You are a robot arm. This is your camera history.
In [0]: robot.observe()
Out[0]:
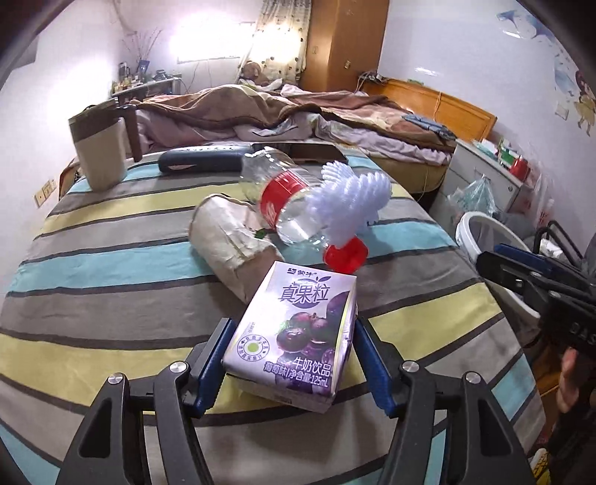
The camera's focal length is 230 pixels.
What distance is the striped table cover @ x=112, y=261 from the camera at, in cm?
16.3 cm
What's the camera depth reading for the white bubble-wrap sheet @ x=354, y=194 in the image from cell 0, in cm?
12.7 cm
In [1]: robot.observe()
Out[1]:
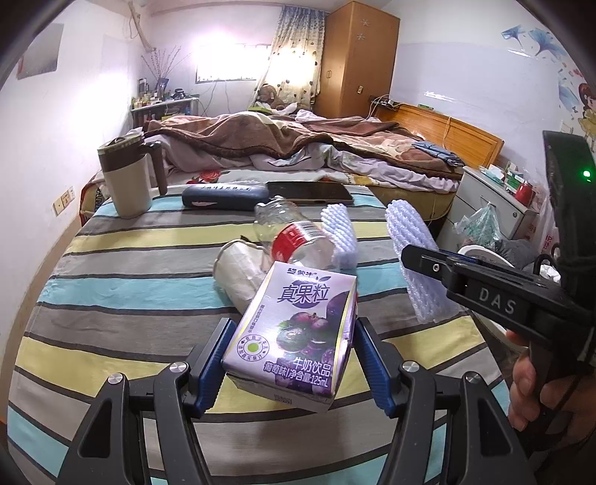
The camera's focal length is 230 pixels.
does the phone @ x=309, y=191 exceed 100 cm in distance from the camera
Nope
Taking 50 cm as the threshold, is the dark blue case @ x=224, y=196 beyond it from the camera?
Nope
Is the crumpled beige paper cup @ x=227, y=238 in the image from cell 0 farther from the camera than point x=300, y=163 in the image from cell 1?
Nope
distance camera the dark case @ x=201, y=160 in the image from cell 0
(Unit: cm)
27.9 cm
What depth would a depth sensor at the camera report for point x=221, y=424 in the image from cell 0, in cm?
9.9 cm
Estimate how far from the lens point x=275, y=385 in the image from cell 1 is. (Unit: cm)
8.4 cm
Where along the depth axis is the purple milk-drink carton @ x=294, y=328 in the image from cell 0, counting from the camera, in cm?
10.1 cm
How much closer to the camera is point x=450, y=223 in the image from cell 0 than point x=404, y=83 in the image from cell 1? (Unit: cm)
59.0 cm
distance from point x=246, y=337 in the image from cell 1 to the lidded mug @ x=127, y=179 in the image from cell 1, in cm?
34.0 cm
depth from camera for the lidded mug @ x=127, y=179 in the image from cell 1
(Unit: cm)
27.1 cm
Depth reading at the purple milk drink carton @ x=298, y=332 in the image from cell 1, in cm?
10.0 cm
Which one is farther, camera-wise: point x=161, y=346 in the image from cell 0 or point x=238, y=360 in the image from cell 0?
Point x=161, y=346 in the image from cell 0
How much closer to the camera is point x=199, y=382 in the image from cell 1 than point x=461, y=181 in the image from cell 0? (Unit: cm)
75.0 cm
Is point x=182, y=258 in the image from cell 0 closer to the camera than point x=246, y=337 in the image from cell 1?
Nope
